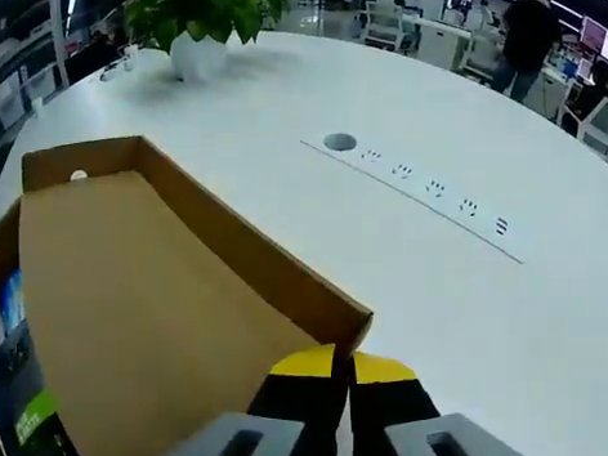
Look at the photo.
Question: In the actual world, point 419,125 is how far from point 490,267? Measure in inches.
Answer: 10.0 inches.

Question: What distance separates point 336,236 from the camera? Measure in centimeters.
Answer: 22.9 centimeters.

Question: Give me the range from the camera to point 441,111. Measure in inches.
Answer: 16.0 inches.

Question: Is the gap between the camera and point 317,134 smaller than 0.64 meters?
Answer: Yep.

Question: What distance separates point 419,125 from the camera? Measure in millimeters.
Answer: 363 millimeters.

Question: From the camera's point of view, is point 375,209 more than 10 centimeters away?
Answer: Yep.

